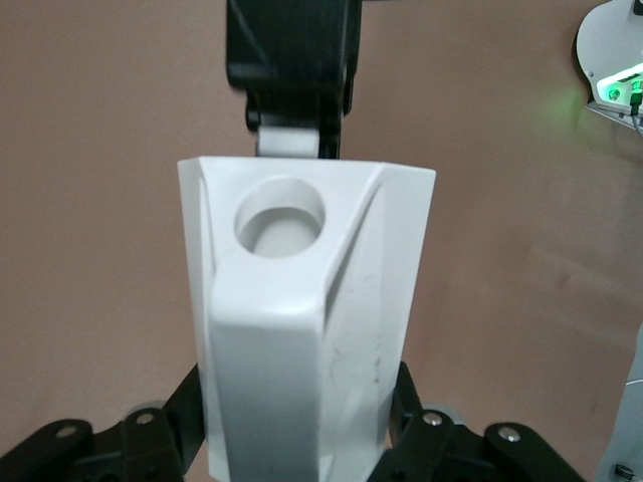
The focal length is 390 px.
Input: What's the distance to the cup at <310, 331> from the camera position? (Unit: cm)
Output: Close to 9.0cm.
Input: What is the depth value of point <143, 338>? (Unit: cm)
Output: It's 51.2cm away.
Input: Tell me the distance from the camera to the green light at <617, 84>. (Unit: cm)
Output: Approximately 60.1cm.
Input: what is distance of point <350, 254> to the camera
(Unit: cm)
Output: The depth is 10.4cm.
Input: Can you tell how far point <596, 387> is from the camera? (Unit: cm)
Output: It's roughly 61.9cm from the lens.
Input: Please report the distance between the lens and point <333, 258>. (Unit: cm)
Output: It's roughly 9.7cm from the lens.
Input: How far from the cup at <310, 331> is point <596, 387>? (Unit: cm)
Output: Just about 71.8cm.
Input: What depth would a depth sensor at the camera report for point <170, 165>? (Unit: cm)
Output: About 51.9cm.
